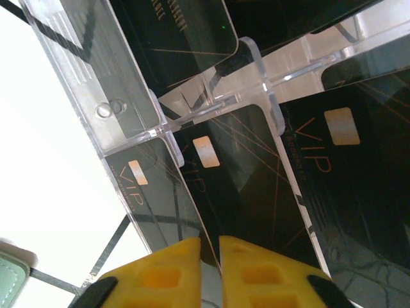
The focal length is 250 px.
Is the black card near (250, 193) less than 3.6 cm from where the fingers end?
Yes.

